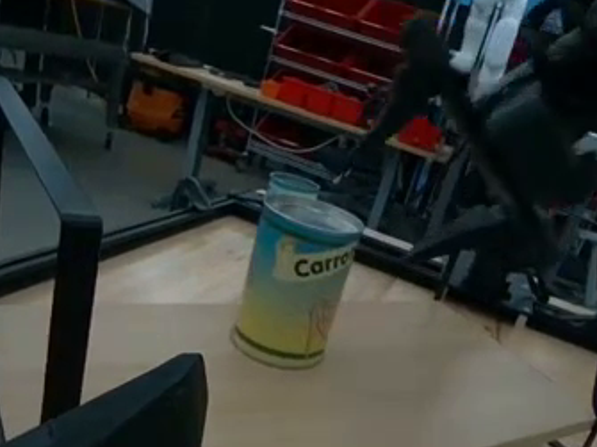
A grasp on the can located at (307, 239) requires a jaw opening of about 6.2 centimeters.
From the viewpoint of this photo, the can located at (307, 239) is 35.4 centimeters away.
